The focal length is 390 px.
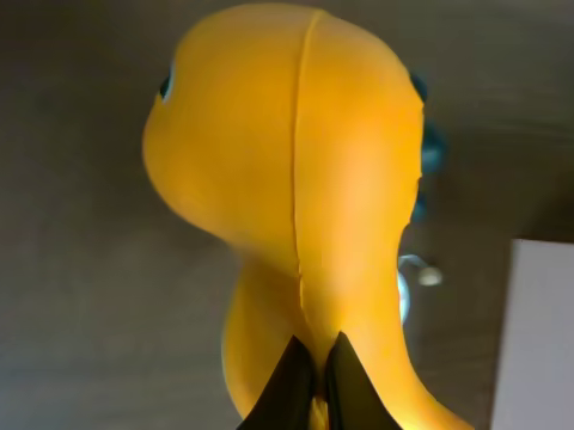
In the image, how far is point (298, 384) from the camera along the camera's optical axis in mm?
68

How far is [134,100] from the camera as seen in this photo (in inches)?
8.27

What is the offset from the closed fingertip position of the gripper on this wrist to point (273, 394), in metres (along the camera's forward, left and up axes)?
(-0.030, 0.010, 0.004)

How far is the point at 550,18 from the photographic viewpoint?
27.3 cm

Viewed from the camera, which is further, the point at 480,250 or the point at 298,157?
the point at 480,250

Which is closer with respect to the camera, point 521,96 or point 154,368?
point 154,368

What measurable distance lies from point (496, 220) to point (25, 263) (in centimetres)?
28.2

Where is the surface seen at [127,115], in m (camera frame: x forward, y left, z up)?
(0.209, 0.082, 0.052)

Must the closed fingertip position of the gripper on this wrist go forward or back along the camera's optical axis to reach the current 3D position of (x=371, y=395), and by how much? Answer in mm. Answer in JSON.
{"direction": "back", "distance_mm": 33}

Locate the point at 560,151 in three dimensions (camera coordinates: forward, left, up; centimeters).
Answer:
(27.5, -20.7, 4.9)

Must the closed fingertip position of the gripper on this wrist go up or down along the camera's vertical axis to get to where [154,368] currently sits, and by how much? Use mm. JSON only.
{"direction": "down", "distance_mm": 48}

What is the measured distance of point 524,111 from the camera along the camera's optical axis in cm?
26.7

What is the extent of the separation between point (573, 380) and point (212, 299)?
20.8cm

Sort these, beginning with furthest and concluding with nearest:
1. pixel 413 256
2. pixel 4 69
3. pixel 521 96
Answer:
pixel 521 96 > pixel 413 256 > pixel 4 69

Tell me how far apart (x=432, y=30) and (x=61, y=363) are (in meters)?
0.291

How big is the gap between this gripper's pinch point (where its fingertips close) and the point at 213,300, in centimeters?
13.4

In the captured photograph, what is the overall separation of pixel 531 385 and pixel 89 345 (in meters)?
0.258

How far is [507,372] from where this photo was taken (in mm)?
248

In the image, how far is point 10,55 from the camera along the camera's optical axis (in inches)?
7.79

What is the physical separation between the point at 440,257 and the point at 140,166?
0.191 m

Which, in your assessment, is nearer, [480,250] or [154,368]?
[154,368]

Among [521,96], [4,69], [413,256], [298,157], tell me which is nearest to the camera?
[298,157]

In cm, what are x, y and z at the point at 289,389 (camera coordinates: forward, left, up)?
(6.6, -0.1, -3.0)

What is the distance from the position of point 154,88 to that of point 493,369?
283mm

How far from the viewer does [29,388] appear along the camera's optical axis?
0.200 m

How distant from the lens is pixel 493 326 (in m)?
0.261

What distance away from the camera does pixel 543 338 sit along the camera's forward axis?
0.224 meters
